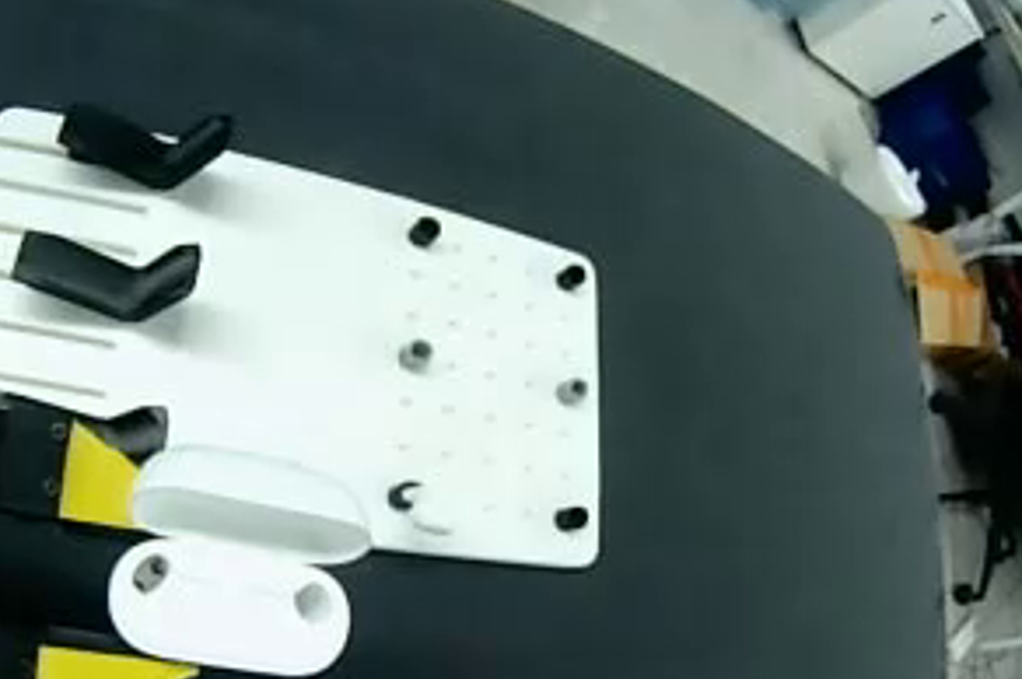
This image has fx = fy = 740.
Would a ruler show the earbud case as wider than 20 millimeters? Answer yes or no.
Yes.
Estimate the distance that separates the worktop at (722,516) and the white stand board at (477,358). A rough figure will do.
171 millimeters.
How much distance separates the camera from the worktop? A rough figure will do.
391 millimeters.
